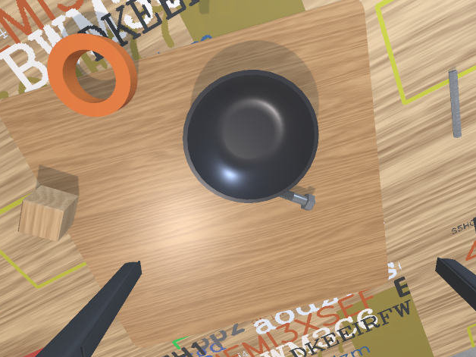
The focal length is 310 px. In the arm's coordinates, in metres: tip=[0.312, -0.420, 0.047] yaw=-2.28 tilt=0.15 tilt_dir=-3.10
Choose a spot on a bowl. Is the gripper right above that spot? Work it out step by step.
Bowl: pixel (250, 136)
Going straight down, the gripper lands at: (249, 151)
Error right in the image ~ 0.002 m
Error up in the image ~ 0.012 m
Image right, in the arm's axes = (cos(yaw), sin(yaw)) = (cos(-2.28), sin(-2.28)) = (-0.651, -0.759)
Image up, in the arm's axes = (-sin(yaw), cos(yaw)) = (0.759, -0.651)
Move = error right * image right + error up * image up = 0.002 * (-0.651, -0.759) + 0.012 * (0.759, -0.651) = (0.008, -0.009) m
New position = tip + move = (0.312, -0.420) + (0.008, -0.009) = (0.320, -0.429) m
Distance to move = sqrt(0.008**2 + (-0.009)**2) = 0.012 m
Lined up (within 0.02 m)? 0.012 < 0.02, so yes
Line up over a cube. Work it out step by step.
Cube: pixel (48, 213)
Going straight down, the gripper lands at: (249, 151)
Error right in the image ~ -0.146 m
Error up in the image ~ -0.029 m
Image right, in the arm's axes = (cos(yaw), sin(yaw)) = (cos(-2.28), sin(-2.28)) = (-0.651, -0.759)
Image up, in the arm's axes = (-sin(yaw), cos(yaw)) = (0.759, -0.651)
Move = error right * image right + error up * image up = -0.146 * (-0.651, -0.759) + (-0.029) * (0.759, -0.651) = (0.073, 0.130) m
New position = tip + move = (0.312, -0.420) + (0.073, 0.130) = (0.385, -0.290) m
Distance to move = sqrt(0.073**2 + 0.130**2) = 0.149 m
Already lined up (within 0.02 m)? 0.149 >= 0.02, so no
